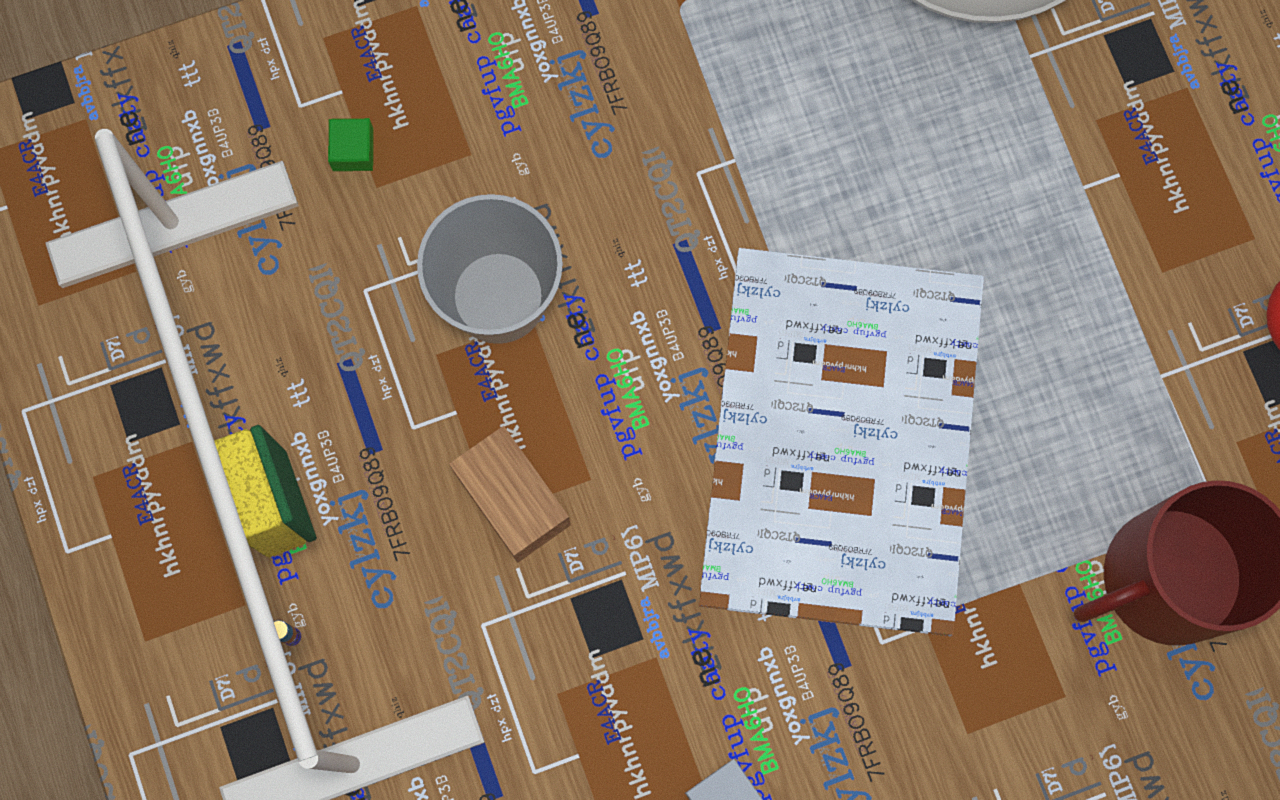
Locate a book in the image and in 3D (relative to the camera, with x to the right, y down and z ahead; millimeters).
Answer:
(843, 442), at (128, 27, 1238)

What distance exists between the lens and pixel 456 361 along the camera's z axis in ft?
4.14

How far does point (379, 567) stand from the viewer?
123.4 centimetres

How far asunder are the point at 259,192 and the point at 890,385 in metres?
0.42

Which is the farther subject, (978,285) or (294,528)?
(978,285)

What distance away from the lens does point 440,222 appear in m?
1.20

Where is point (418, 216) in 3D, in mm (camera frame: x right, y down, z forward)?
(-144, -119, 1280)

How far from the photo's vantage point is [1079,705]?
3.997 feet

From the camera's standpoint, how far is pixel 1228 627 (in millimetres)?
1121

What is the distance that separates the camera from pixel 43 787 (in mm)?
2049

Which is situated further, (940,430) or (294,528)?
(940,430)

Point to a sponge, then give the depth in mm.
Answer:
(265, 491), 1078 mm

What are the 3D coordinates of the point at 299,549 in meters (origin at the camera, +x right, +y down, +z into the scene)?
(-0.214, 0.094, 1.236)

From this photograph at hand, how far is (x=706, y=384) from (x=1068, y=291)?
0.24m

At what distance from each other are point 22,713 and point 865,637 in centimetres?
116.5

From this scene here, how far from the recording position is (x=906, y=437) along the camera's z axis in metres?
1.24

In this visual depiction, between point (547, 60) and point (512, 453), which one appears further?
point (547, 60)

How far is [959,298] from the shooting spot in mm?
1257

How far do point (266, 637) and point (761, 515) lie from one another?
1.096 feet
